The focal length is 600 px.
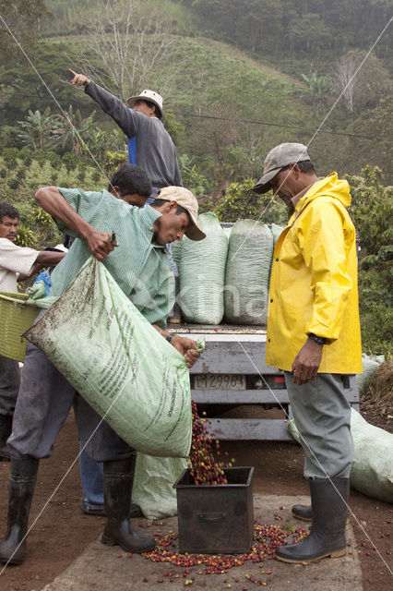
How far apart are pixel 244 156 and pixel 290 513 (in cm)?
2565

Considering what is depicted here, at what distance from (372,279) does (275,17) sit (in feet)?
239

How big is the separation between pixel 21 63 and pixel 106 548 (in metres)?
35.5

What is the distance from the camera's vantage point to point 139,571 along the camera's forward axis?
8.12 ft

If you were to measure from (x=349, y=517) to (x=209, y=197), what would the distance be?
2396 cm

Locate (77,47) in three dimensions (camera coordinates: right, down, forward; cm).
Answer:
(-997, -2067, 5016)

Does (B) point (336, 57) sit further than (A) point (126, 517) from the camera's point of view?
Yes

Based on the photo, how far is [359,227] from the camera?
311 inches

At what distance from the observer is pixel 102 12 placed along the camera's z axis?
60.4m

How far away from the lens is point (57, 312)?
230 cm

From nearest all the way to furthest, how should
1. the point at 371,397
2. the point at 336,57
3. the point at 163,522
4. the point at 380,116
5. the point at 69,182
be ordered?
the point at 163,522 → the point at 371,397 → the point at 69,182 → the point at 380,116 → the point at 336,57

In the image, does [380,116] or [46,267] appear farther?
[380,116]

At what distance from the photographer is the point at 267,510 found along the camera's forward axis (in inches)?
125

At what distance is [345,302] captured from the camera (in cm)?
242

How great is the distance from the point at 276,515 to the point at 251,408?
2577mm

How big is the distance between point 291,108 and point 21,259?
45873 mm

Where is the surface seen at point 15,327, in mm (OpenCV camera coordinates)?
(-858, 151, 2844)

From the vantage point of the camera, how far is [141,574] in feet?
8.02

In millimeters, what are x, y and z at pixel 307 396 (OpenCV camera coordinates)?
(469, 426, 2533)

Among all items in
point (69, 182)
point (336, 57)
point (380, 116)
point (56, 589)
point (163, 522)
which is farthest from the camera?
point (336, 57)

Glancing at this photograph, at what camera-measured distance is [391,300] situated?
7742 millimetres

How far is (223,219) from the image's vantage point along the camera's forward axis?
17.2m

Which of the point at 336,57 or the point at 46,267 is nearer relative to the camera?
the point at 46,267
